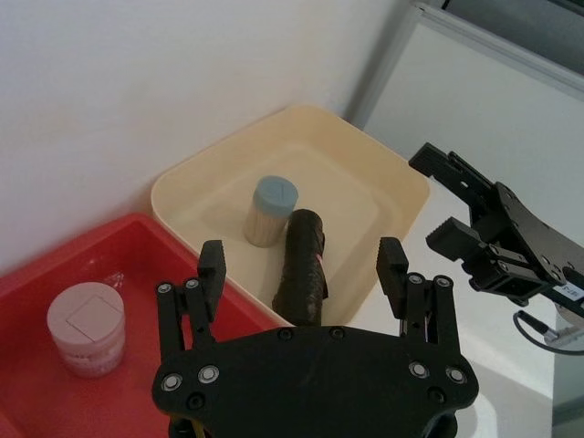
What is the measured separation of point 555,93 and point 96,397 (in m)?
0.888

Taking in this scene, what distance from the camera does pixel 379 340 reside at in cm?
13.3

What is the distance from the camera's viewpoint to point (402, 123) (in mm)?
870

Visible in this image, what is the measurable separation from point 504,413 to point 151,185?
0.514 m

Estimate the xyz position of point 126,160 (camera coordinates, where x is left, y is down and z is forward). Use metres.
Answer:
(0.156, -0.057, 0.337)

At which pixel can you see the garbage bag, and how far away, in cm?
(306, 268), 43.1 cm

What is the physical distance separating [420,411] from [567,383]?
4.145ft

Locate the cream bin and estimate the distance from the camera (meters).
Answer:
[205, 187], 0.477 meters

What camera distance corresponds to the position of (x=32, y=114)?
0.233 meters

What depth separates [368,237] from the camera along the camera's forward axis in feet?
1.868

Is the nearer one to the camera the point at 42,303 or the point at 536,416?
the point at 42,303

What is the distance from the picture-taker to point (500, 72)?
0.729 meters

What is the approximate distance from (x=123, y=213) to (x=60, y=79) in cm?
16.4

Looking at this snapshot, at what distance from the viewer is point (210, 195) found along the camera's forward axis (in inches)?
19.52

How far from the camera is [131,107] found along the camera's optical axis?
1.006 feet

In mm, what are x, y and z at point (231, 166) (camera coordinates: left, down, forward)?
(85, -77, 511)

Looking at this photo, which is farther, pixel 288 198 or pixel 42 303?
pixel 288 198

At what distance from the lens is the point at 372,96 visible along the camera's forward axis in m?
0.878
